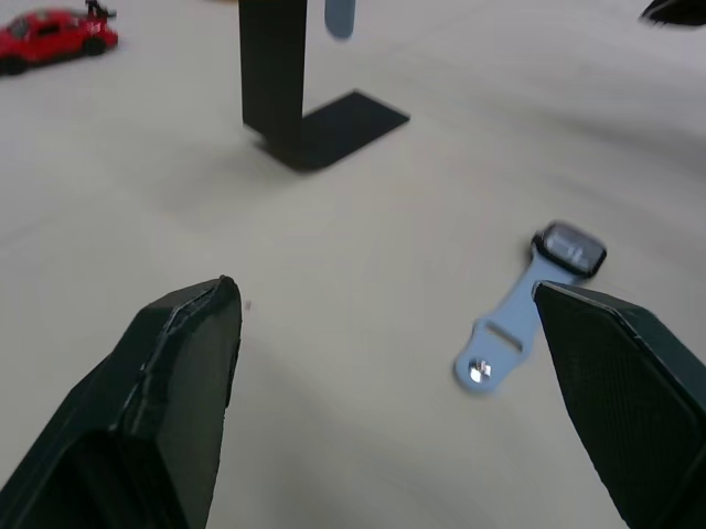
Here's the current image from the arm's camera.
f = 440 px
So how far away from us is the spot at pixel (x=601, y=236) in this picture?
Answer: Around 287 millimetres.
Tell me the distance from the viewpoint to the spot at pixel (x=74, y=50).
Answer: Approximately 388 millimetres.
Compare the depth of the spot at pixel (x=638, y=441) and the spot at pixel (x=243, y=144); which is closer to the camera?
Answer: The spot at pixel (x=638, y=441) is in front.
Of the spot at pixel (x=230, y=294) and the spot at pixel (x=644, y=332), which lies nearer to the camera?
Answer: Going with the spot at pixel (x=644, y=332).
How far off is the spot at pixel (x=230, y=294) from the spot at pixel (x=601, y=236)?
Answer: Close to 274 millimetres.
